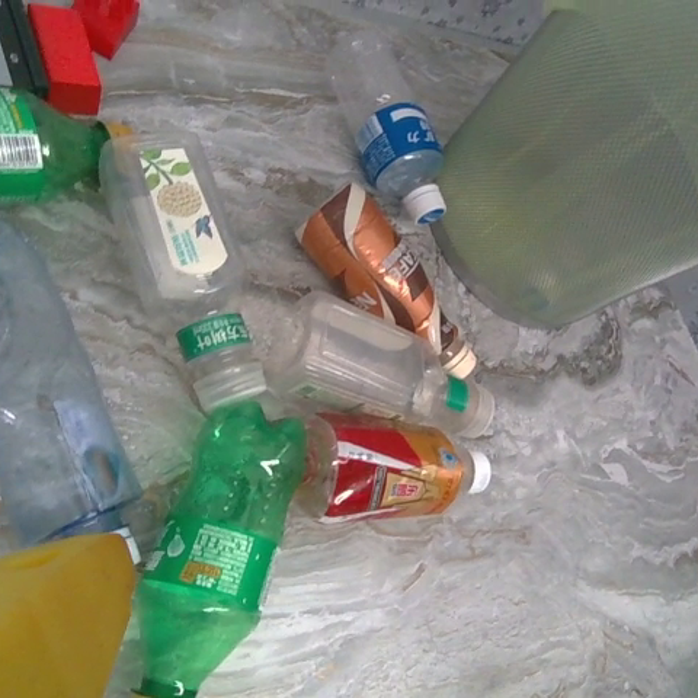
(1) Which half of the picture (left or right) would you mask so that the part of the bin located at (618, 146) stays visible?
Solution: Left.
(2) To bring the red-and-orange labelled bottle located at (393, 468) into the middle of the view after focusing on the green bottle located at (218, 553), should I tell the operator to pan left or right?
Solution: Right.
(3) Consider two statements: the green bottle located at (218, 553) is to the right of the red-and-orange labelled bottle located at (393, 468), and the green bottle located at (218, 553) is to the left of the red-and-orange labelled bottle located at (393, 468). Which statement holds, the first claim or the second claim?
Solution: The second claim.
(4) If a pan meant to centre the bin located at (618, 146) went the right way but far too far, which edge of the view would the bin located at (618, 146) drift toward, left or right?
Solution: Left.
